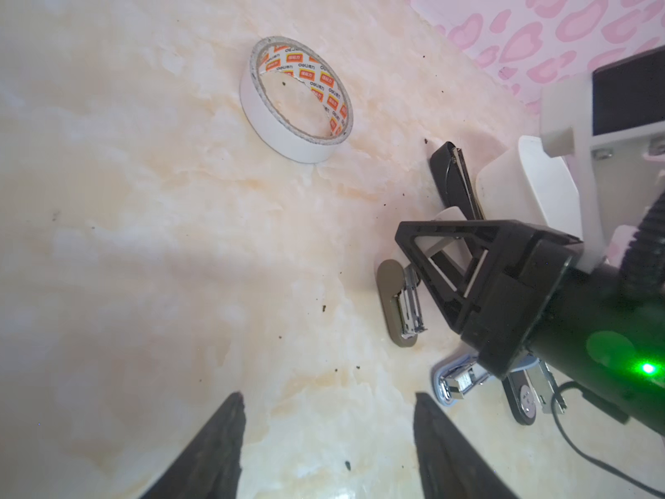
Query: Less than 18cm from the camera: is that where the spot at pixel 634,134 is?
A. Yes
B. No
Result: A
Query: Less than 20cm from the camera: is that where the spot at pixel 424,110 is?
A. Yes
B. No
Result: B
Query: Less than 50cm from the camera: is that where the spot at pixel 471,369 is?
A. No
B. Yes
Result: B
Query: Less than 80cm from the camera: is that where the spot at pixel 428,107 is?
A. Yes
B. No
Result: A
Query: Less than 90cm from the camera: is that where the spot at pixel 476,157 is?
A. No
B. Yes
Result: B
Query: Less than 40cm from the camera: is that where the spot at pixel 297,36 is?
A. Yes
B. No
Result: A
